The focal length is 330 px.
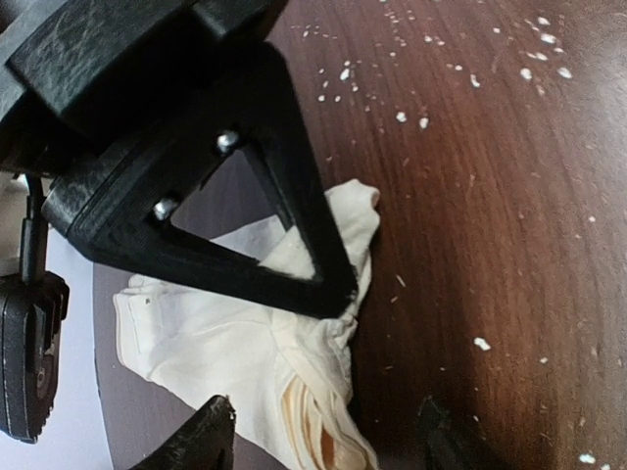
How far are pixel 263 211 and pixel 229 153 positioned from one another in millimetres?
89

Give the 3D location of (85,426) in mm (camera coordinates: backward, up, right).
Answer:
(-371, -285, -372)

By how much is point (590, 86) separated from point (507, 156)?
0.037 meters

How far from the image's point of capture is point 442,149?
0.102 metres

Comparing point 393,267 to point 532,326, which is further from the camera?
point 393,267

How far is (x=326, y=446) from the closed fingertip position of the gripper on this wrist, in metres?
0.016

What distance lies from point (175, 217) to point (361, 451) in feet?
0.661

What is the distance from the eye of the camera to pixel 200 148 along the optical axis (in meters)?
0.065

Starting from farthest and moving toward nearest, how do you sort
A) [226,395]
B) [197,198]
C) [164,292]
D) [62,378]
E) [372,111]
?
1. [62,378]
2. [197,198]
3. [164,292]
4. [226,395]
5. [372,111]

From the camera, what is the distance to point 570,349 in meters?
0.070

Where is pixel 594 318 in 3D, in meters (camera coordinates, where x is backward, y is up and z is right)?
(-0.066, -0.020, 0.073)

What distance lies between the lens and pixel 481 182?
0.303 ft

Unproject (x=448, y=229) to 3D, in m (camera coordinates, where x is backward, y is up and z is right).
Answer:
(-0.099, 0.005, 0.040)

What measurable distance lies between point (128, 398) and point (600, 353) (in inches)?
15.31

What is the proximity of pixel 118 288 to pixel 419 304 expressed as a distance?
34.9 cm

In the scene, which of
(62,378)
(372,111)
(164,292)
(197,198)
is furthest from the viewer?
(62,378)

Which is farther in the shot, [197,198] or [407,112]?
[197,198]

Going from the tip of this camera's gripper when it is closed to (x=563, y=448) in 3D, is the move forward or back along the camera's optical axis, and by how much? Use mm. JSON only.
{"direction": "back", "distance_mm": 29}

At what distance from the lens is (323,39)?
5.75 inches

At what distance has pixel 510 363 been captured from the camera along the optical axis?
81 millimetres

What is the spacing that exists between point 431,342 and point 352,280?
33 mm

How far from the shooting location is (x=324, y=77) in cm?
14.2

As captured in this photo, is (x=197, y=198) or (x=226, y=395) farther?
(x=197, y=198)

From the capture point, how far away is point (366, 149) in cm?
12.2

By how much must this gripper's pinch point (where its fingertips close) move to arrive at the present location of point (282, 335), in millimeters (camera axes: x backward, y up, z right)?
(-13, 23, -14)

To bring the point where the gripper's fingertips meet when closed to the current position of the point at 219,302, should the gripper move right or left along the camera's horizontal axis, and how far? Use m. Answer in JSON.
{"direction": "left", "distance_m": 0.050}

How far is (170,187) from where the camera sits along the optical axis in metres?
0.064
